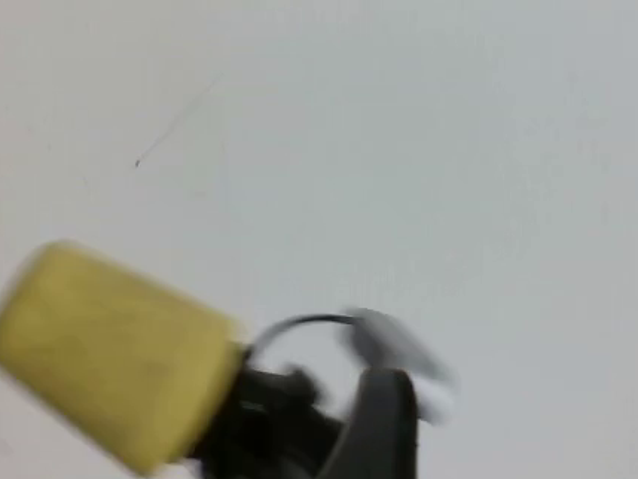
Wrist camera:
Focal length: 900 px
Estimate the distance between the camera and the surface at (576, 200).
35.6 cm
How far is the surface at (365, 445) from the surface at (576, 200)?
28.4 cm
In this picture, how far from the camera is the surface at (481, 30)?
32.3 cm
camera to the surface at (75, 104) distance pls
30.6 cm
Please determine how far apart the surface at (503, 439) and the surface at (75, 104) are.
22.5 cm
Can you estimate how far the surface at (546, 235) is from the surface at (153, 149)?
15.7 cm
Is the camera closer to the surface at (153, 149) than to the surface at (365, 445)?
no
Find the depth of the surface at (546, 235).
35.9 cm
